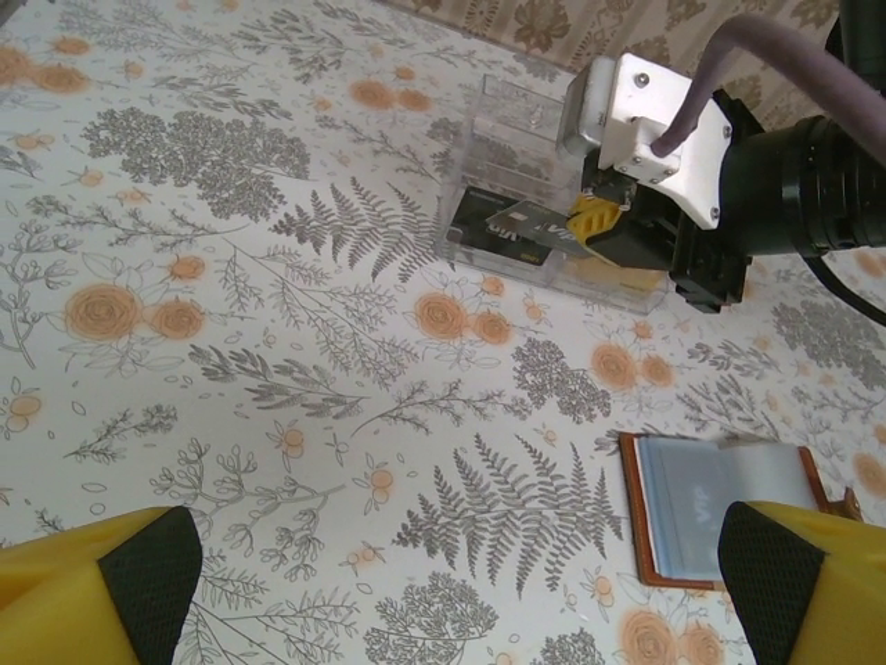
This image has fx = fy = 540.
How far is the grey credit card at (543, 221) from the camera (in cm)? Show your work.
Actual size ≈ 2.9 cm
Edge pixels: (535, 242), (549, 208)
Apparent size = √((549 − 535)² + (242 − 208)²) = 37 px
Depth = focal length × actual size ÷ apparent size = 540 × 2.9 ÷ 37 = 42.3 cm
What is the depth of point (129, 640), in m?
0.08
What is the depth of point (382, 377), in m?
0.36
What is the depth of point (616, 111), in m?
0.21
